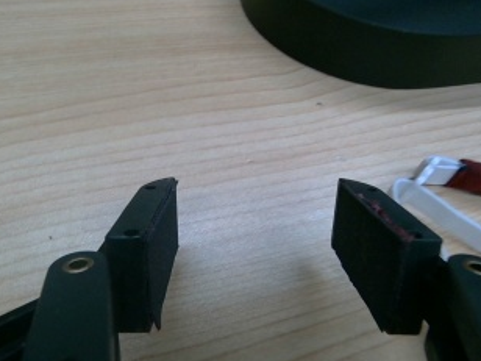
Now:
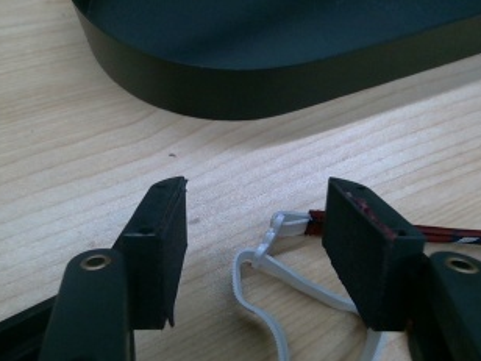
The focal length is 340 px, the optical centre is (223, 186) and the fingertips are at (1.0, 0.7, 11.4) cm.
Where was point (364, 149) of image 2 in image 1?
out of view
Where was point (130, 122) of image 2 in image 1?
[280, 72]
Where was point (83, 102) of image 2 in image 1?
[238, 50]
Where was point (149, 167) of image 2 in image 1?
[299, 110]
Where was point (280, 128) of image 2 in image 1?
[416, 100]
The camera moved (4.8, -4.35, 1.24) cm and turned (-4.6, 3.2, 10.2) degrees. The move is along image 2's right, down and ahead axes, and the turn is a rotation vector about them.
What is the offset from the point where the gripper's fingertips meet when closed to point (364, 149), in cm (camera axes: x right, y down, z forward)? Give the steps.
In image 1: out of view, so can't triangulate
Depth ≈ 14.3 cm
Right of the camera = (x - centre x) · depth / focal length = (364 - 223) · 14.3 / 340 = 5.9 cm
Down from the camera = (y - centre y) · depth / focal length = (149 - 186) · 14.3 / 340 = -1.6 cm
Offset = (right, down, depth) - fingertips = (5.9, -1.6, 14.3) - (1.0, 0.7, 11.4) = (4.9, -2.3, 2.9) cm
Between the fingers? no
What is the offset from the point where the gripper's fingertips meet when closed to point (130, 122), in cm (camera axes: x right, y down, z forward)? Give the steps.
In image 1: (280, 72)
Lens distortion: small
Corrected for the turn = (280, 72) rotated by (4.6, -3.2, -10.2) degrees = (238, 35)
Disparity in x = 238 - 130 = 108 px
Pixels from centre = 238 - 223 = 15 px
Depth = (focal length · move right - pixels from centre · move ahead) / disparity = (340 · 4.8 - 15 · 1.24) / 108 = (1632 - 18.6) / 108 = 1613.4 / 108 = 14.9 cm
Right of the camera = (x - centre x) · depth / focal length = (130 - 223) · 14.9 / 340 = -4.1 cm
Down from the camera = (y - centre y) · depth / focal length = (122 - 186) · 14.9 / 340 = -2.8 cm
Offset = (right, down, depth) - fingertips = (-4.1, -2.8, 14.9) - (1.0, 0.7, 11.4) = (-5.1, -3.5, 3.5) cm
Between the fingers? no
